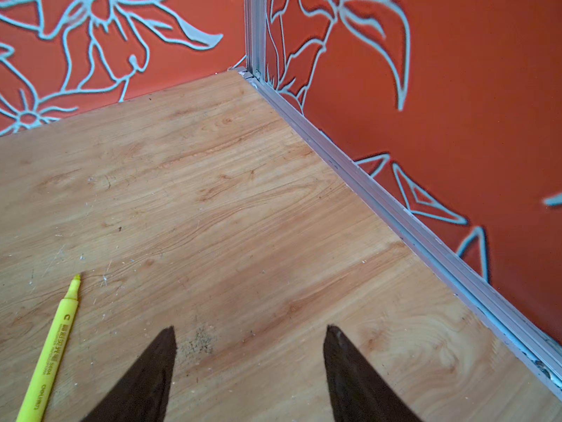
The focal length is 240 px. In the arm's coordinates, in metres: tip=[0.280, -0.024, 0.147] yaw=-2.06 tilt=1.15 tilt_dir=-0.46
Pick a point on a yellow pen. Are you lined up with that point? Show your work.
Yellow pen: pixel (48, 350)
Going straight down, the gripper lands at: (260, 375)
Gap right in the picture ≈ -0.181 m
Gap up in the picture ≈ 0.018 m
Picture right, in the arm's axes = (cos(yaw), sin(yaw)) = (cos(-2.06), sin(-2.06)) = (-0.470, -0.883)
Picture up, in the arm's axes = (-sin(yaw), cos(yaw)) = (0.883, -0.470)
Move = gap right × picture right + gap up × picture up = -0.181 × (-0.470, -0.883) + 0.018 × (0.883, -0.470) = (0.101, 0.151) m
Target = tip + move = (0.280, -0.024) + (0.101, 0.151) = (0.381, 0.127) m
Length of the move = √(0.101² + 0.151²) = 0.182 m
Lined up (within 0.02 m)? 0.182 ≥ 0.02, so no
